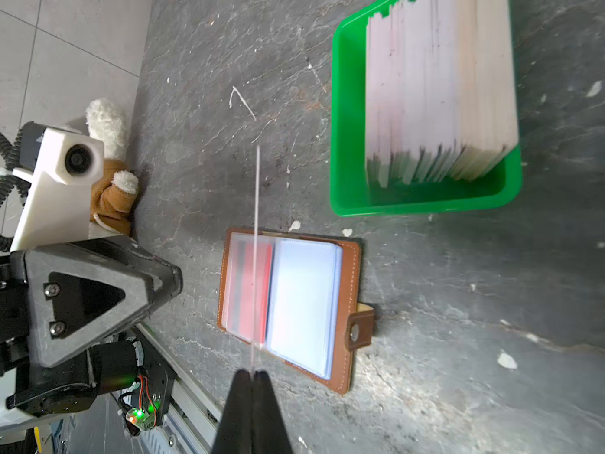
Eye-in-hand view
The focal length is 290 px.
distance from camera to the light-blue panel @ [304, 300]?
9.7 inches
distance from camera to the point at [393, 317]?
8.3 inches
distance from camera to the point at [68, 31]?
20.1 inches
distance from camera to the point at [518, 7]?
7.5 inches
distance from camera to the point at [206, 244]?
13.7 inches
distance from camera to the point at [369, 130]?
7.0 inches
